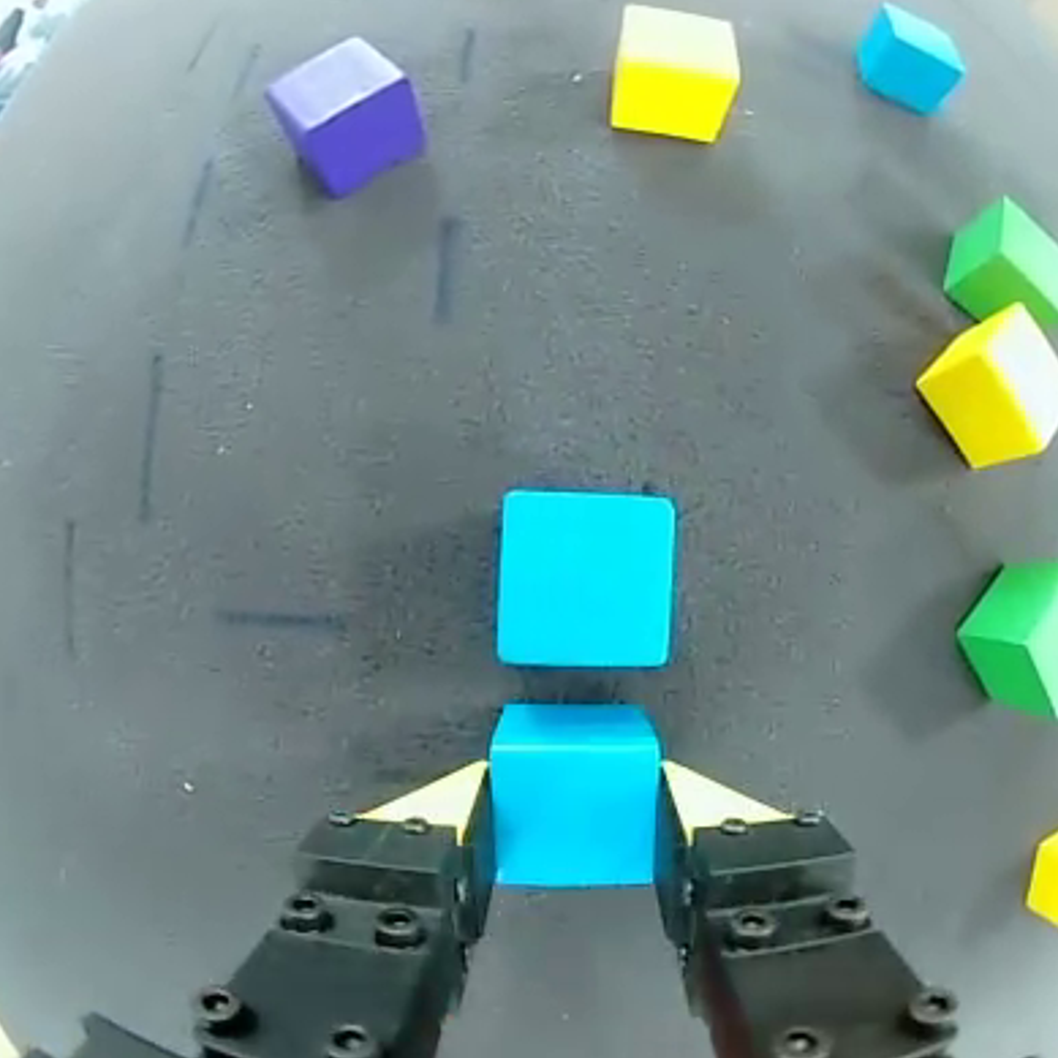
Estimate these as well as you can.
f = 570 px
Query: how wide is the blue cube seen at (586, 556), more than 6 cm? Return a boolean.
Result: false
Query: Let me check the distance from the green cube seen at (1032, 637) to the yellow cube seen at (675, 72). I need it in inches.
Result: 6.5 in
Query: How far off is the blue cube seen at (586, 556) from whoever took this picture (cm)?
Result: 9.9 cm
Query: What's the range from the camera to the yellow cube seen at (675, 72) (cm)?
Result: 10.5 cm
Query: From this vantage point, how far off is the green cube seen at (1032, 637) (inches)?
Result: 4.1 in
